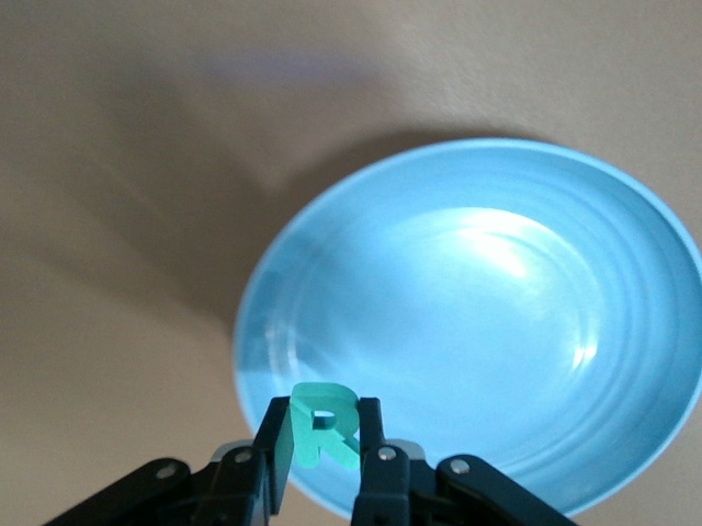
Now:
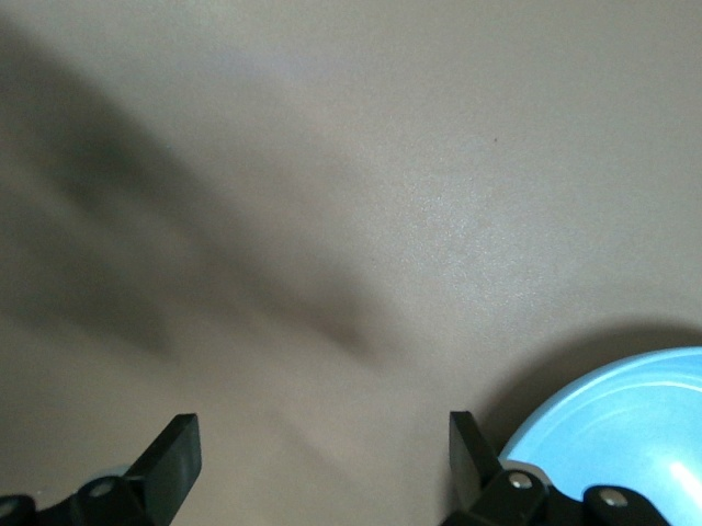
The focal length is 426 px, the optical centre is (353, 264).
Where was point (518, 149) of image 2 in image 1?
out of view
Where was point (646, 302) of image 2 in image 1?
[462, 89]
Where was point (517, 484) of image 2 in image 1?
on the gripper
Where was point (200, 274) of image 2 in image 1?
out of view
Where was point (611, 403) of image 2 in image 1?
[406, 218]
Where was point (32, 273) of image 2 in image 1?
out of view
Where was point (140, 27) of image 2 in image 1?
out of view
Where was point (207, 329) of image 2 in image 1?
out of view
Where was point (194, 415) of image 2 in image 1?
on the gripper
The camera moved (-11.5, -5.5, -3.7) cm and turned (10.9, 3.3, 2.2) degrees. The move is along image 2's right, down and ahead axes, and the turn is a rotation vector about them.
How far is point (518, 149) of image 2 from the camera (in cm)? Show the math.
Match in image 1: out of view, so can't triangulate
Estimated depth: about 19.3 cm
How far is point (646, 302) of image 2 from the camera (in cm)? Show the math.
Match in image 1: (462, 89)
Lens distortion: small
Without the rotation = (462, 89) rotated by (-10.9, -3.3, -2.2) degrees = (426, 176)
Disparity in x = 426 - 646 = -220 px
Pixels from centre = 426 - 353 = 73 px
Depth = (focal length * move right - pixels from centre * move ahead) / disparity = (426 * (-11.5) - 73 * (-3.7)) / (-220) = (-4899 - (-270.1)) / (-220) = -4628.9 / (-220) = 21.0 cm
